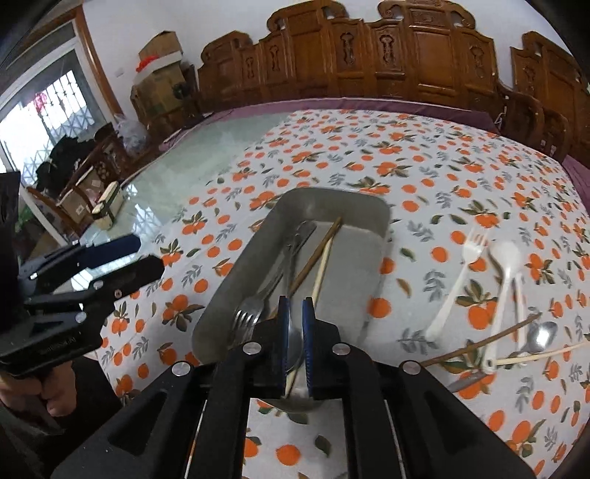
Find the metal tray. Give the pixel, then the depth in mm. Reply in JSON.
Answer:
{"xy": [257, 258], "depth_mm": 233}

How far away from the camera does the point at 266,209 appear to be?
334 millimetres

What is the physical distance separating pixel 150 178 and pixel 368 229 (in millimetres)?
699

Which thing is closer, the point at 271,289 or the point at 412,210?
the point at 271,289

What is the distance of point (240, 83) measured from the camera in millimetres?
1314

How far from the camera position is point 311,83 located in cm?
108.9

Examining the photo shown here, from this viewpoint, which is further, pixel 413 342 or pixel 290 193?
pixel 290 193

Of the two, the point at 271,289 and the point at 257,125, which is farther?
the point at 257,125

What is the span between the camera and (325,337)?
9.0 centimetres

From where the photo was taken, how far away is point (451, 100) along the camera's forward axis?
73.4cm

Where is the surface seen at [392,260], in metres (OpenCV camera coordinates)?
(0.107, 0.013, 0.229)

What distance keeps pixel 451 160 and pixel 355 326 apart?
0.350 meters

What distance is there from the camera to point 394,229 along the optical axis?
10.02 inches

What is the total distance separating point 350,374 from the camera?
64 mm

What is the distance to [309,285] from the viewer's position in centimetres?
23.3

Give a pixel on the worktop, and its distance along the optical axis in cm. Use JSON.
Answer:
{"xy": [423, 177], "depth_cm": 30.3}

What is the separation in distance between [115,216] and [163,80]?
1602 mm

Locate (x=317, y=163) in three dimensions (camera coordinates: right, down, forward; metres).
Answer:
(0.043, -0.152, 0.386)

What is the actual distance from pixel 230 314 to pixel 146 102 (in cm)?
207.8
